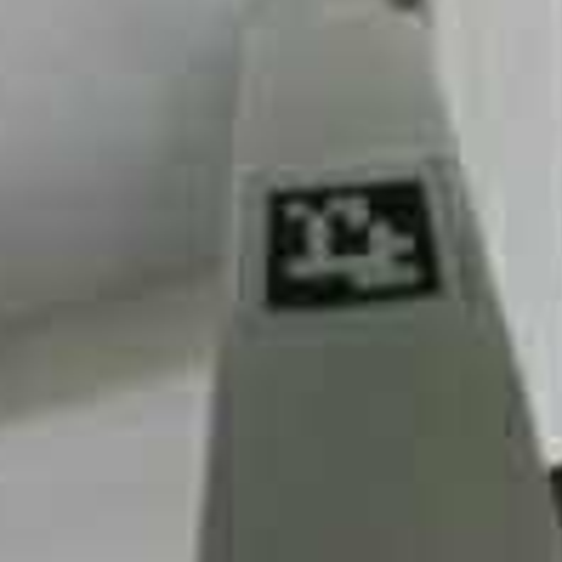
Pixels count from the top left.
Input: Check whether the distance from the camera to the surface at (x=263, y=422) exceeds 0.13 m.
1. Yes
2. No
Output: 2. No
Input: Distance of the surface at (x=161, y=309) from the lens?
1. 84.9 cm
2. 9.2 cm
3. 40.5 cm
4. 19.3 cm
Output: 4. 19.3 cm
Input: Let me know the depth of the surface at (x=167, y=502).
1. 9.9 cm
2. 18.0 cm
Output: 2. 18.0 cm
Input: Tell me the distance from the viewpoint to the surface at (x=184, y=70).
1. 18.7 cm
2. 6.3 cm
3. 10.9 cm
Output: 1. 18.7 cm
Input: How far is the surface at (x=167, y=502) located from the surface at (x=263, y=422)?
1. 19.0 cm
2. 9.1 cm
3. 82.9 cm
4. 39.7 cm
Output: 2. 9.1 cm
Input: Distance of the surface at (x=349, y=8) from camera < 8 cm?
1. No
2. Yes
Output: 1. No
